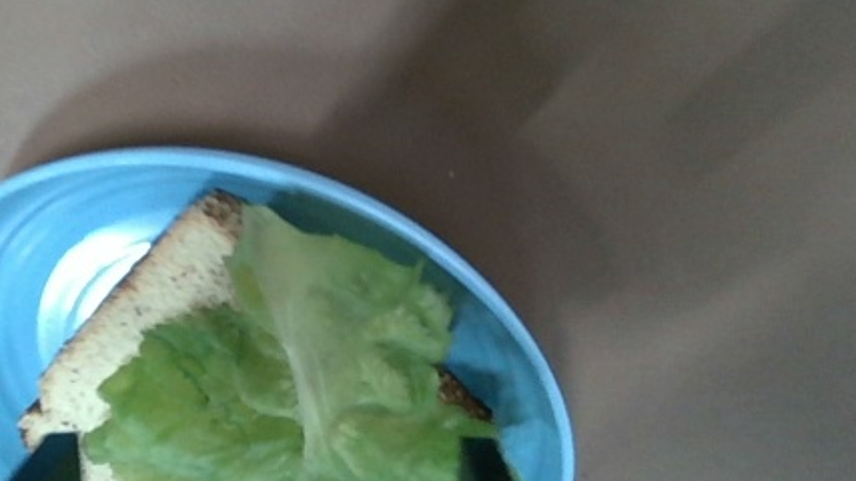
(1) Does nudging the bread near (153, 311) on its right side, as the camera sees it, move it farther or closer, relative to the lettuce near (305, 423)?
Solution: farther
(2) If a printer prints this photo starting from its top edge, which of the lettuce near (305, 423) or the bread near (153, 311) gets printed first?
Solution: the bread
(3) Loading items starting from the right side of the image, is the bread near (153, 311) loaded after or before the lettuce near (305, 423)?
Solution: after
